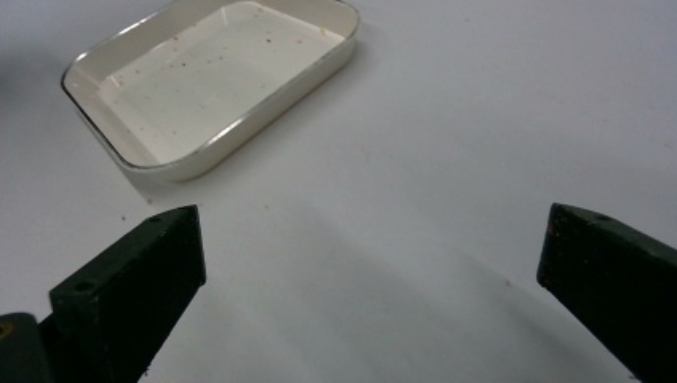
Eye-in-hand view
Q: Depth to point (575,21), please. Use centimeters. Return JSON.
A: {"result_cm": 18.7}
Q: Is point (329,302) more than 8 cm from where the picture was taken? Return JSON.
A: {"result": true}
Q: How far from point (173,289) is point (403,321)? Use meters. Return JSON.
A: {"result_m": 0.073}
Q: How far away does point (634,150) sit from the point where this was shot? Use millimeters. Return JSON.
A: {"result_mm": 136}
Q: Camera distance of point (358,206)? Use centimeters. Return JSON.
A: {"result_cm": 14.4}
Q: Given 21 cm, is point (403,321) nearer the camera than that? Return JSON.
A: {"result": true}
